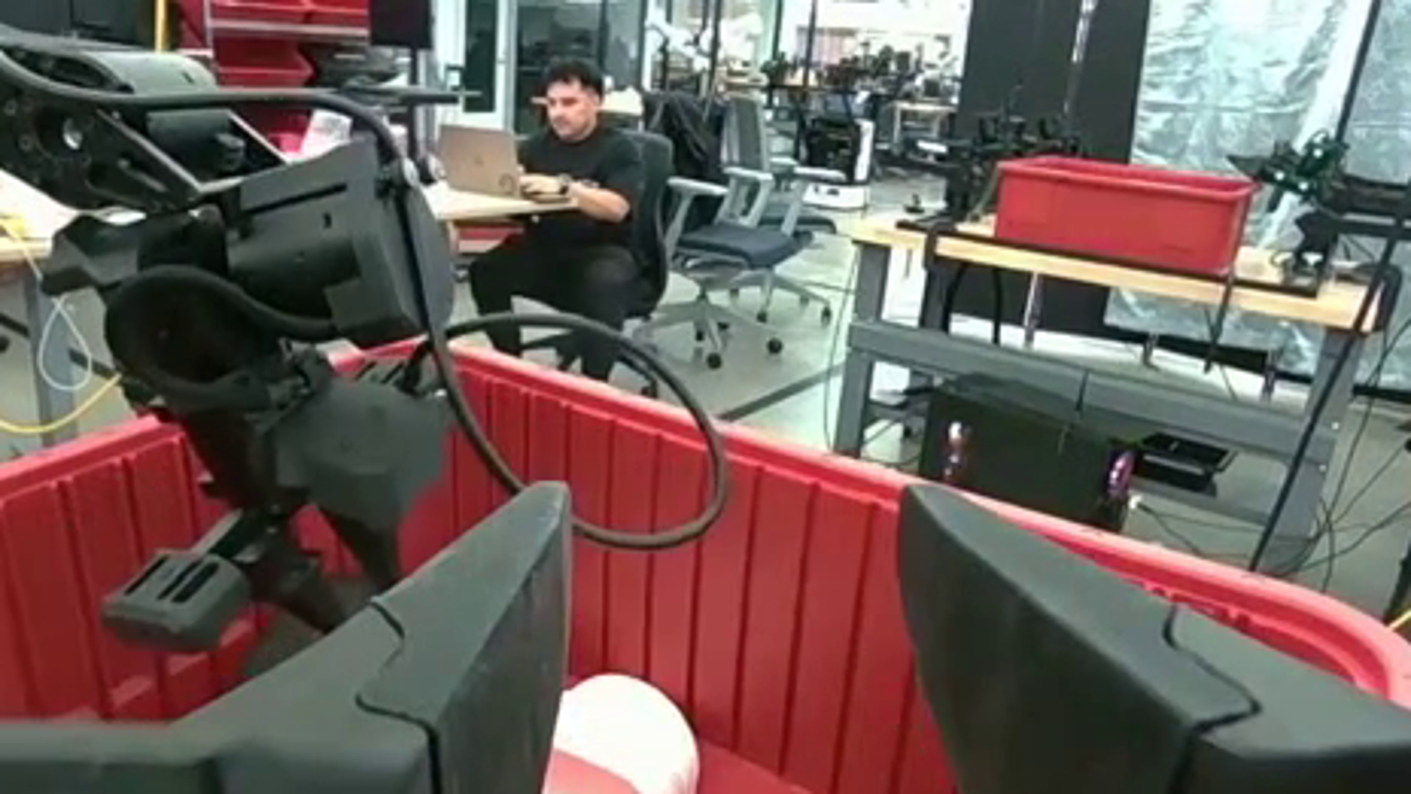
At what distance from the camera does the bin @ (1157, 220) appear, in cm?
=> 239.7 centimeters
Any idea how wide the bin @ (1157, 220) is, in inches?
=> 9.4 inches
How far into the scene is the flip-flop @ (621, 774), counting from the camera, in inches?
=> 18.9 inches
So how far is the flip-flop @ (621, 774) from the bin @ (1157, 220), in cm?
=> 237.0 centimeters
